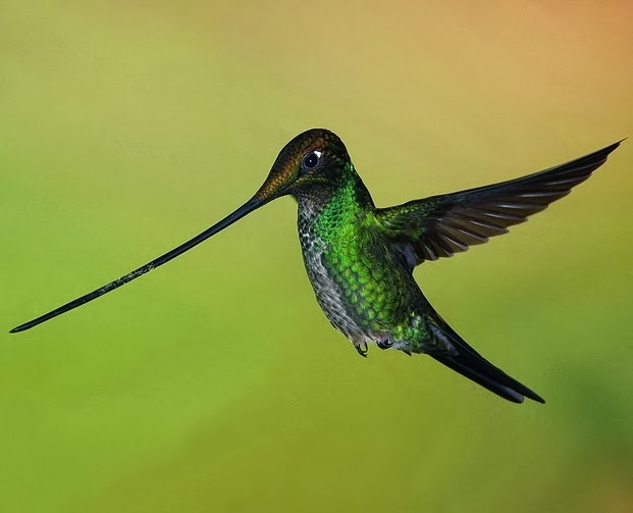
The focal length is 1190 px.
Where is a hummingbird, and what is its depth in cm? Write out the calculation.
Position in the image: (386, 247)
Edge pixels: (15, 328), (586, 177)
Span in the image = sqrt((586 - 15)**2 + (328 - 177)**2) = 591 px
Physical span ~ 19.0 cm
Distance = focal length * physical span / span in the image = 1190 * 19.0 / 591 = 38.3 cm
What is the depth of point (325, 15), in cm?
56.7
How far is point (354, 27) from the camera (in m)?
0.570
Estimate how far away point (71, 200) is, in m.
0.538
